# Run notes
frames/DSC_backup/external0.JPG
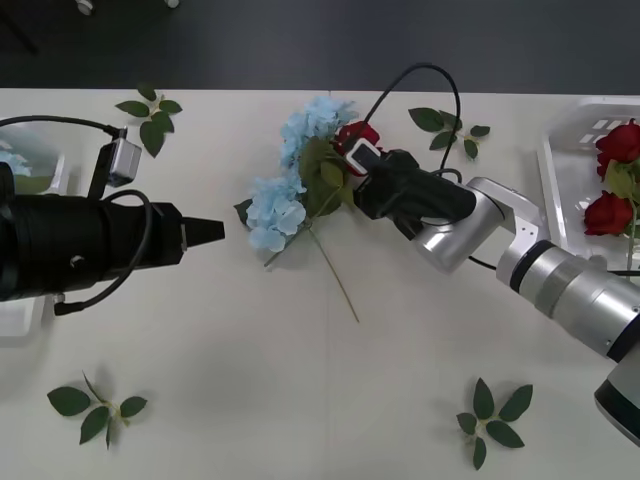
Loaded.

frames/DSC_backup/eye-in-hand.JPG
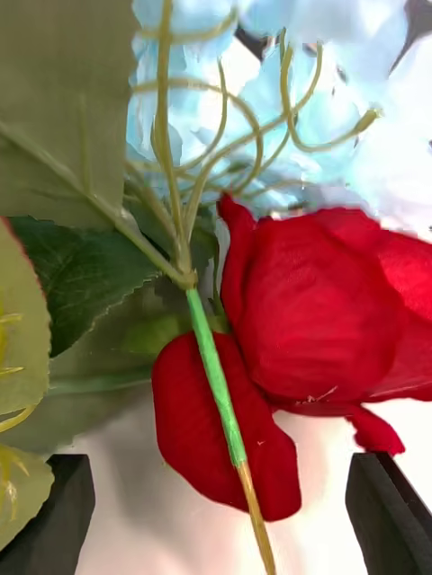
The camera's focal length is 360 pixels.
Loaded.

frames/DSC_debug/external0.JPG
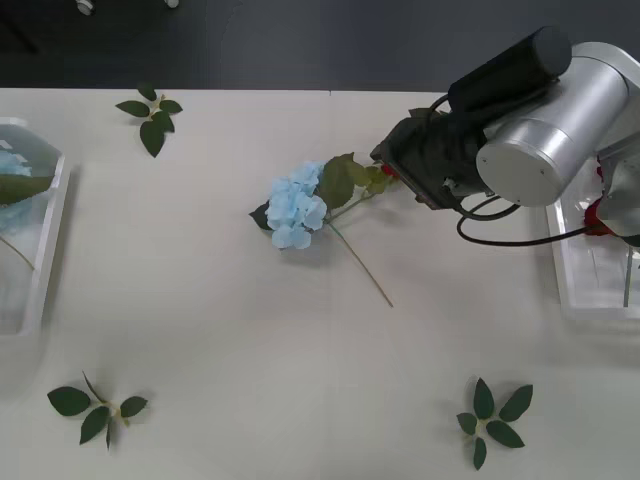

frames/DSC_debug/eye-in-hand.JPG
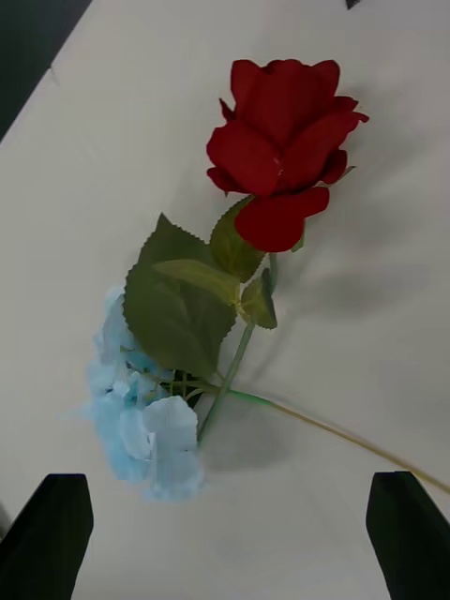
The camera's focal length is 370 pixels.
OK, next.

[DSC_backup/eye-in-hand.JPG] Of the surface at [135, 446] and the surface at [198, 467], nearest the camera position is the surface at [198, 467].
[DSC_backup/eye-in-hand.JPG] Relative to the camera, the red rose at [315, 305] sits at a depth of 0.099 metres.
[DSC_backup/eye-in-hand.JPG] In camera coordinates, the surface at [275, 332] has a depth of 0.097 metres.
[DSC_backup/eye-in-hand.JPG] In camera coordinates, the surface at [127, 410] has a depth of 0.125 metres.
